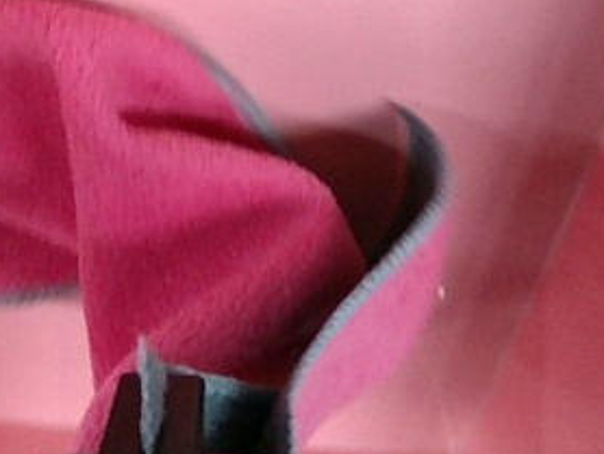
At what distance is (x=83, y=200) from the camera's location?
0.749 ft

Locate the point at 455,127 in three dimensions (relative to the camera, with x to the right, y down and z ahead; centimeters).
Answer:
(4.9, -3.2, 27.3)

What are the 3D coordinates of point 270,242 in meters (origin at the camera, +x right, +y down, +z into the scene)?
(-0.009, 0.004, 0.227)

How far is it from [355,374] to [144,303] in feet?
0.185

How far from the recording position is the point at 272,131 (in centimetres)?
26.4

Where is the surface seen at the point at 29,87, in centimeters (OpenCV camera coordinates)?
(-7.9, -4.0, 23.4)

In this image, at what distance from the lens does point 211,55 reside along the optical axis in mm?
249

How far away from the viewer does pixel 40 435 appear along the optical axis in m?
0.344

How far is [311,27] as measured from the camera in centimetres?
24.6

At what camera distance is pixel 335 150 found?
0.274m

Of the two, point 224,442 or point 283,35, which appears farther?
point 283,35

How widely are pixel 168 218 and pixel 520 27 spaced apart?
0.119m

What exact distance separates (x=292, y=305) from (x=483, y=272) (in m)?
0.113

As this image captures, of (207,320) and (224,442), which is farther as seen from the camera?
(207,320)

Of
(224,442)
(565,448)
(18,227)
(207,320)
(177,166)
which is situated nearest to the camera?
(224,442)

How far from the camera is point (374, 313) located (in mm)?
215

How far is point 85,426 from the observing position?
0.516ft

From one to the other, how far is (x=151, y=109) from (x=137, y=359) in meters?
0.097

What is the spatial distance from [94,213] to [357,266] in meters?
0.075

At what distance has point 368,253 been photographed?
0.998 feet

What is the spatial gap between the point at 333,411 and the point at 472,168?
10.5cm

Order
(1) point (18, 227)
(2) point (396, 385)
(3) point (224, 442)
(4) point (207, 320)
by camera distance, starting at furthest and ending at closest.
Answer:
(2) point (396, 385) → (1) point (18, 227) → (4) point (207, 320) → (3) point (224, 442)

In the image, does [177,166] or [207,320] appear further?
[177,166]
